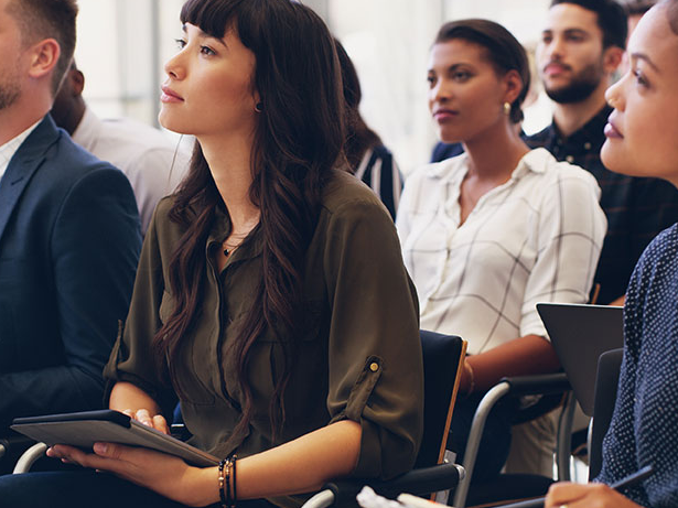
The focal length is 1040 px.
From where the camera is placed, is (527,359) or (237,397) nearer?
(237,397)

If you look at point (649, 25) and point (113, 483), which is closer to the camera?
point (649, 25)

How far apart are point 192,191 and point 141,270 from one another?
0.18 metres

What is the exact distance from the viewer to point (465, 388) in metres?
2.52

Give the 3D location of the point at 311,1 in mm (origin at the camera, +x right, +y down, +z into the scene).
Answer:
(-141, -1289, 5277)

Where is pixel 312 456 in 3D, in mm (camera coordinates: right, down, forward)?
(-41, 316, 1622)

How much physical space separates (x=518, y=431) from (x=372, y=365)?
4.16 ft

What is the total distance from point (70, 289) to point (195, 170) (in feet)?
1.28

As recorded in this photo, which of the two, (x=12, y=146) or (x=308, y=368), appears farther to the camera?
(x=12, y=146)

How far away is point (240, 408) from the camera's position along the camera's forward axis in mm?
1791

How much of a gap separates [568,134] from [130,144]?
1481 mm

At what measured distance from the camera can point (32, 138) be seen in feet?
7.74

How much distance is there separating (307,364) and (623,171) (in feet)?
2.04

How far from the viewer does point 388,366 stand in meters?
1.66

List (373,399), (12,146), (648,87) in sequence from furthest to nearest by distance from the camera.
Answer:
(12,146), (373,399), (648,87)

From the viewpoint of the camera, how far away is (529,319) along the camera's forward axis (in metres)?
2.71

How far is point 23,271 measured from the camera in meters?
2.16

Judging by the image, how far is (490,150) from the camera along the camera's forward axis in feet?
10.0

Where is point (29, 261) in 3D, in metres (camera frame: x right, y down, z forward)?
(-0.65, 0.02, 2.17)

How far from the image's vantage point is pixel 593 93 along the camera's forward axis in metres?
3.65

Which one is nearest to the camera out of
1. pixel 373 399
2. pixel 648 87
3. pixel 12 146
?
pixel 648 87

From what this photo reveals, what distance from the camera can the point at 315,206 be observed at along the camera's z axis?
5.84 ft

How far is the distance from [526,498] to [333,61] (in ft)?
3.54
